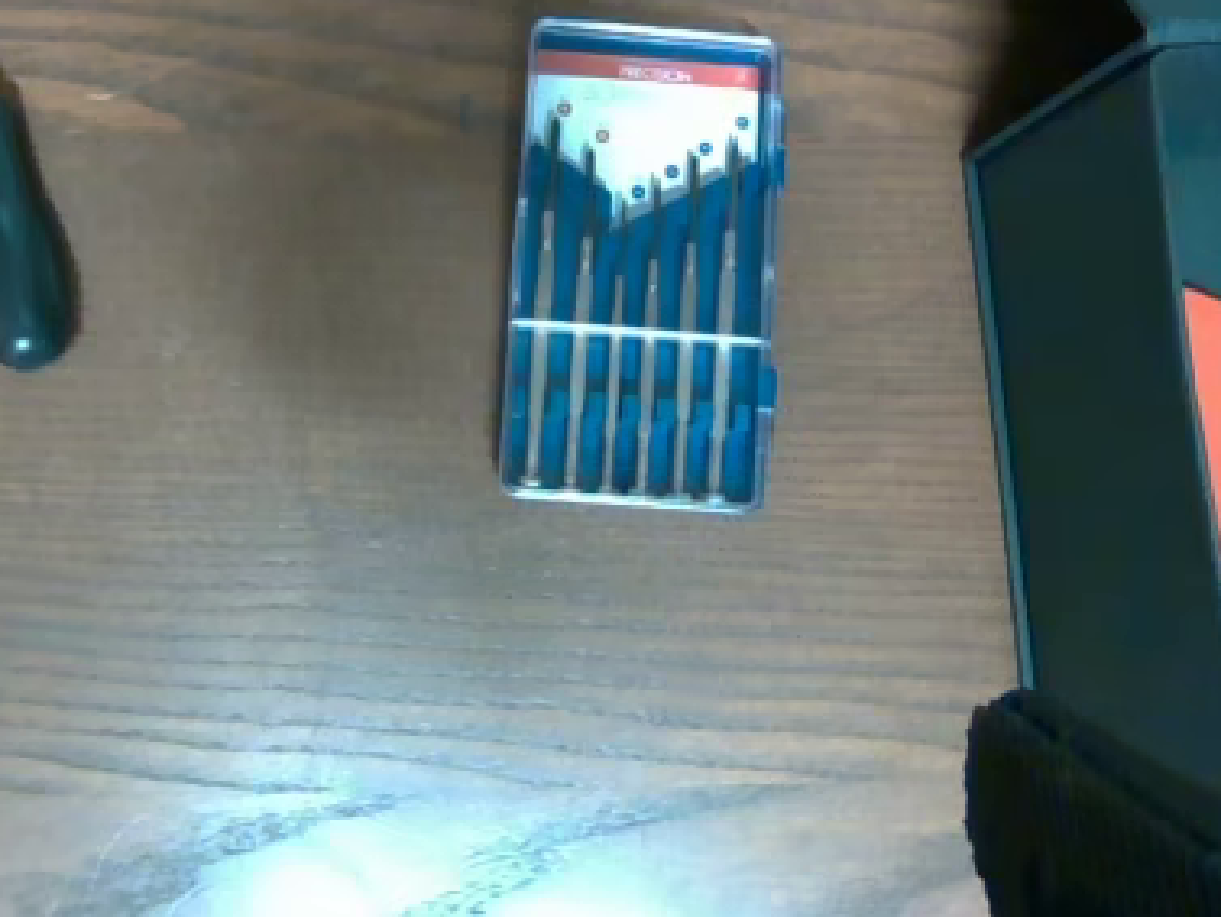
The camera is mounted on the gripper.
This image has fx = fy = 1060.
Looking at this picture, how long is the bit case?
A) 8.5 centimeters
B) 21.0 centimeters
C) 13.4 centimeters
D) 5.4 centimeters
C)
